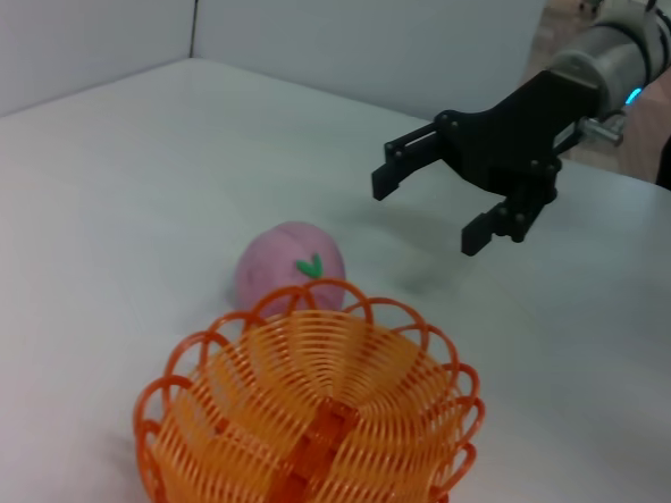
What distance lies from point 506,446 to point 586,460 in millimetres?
38

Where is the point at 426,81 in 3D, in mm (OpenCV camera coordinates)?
(100, -188, 765)

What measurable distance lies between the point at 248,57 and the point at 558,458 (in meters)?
0.608

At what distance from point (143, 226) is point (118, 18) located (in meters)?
0.301

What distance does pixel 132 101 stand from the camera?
637 millimetres

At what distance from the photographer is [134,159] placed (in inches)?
20.74

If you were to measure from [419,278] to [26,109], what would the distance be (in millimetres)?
359

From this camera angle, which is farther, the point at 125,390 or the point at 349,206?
the point at 349,206

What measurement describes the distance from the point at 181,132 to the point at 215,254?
0.674 ft

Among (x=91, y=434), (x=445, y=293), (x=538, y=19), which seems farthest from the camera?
(x=538, y=19)

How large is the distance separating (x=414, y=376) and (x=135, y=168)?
30.5cm

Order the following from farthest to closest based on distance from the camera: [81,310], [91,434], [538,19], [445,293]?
[538,19] > [445,293] > [81,310] > [91,434]

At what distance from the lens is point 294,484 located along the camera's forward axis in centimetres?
25.7

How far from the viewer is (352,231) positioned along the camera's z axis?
49.2cm

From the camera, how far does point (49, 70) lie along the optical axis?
583 mm

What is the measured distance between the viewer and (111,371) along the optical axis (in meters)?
0.319

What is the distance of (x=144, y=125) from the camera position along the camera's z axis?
591 millimetres

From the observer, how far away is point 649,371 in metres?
0.406

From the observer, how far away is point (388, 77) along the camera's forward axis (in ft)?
2.536

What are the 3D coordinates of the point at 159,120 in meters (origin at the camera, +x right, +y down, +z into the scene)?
(-0.155, -0.115, 0.609)

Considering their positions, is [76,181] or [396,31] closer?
[76,181]

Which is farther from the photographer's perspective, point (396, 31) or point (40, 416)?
point (396, 31)

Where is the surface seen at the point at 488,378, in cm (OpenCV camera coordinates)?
(8.1, 6.7, 36.9)
